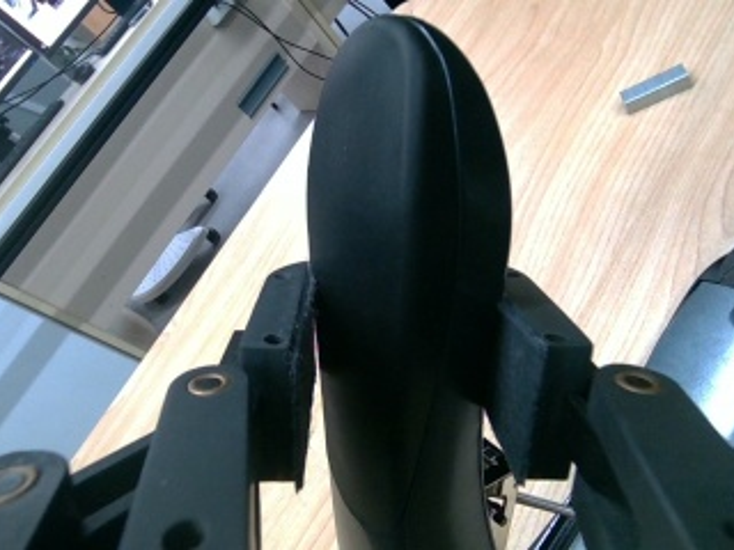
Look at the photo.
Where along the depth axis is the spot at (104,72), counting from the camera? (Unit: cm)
126.2 cm
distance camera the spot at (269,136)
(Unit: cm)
221.4 cm
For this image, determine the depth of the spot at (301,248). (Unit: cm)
46.8 cm
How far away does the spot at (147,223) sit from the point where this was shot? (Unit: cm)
144.0 cm
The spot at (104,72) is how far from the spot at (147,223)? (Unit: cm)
42.1 cm
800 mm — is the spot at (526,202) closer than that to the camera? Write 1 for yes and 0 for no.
1
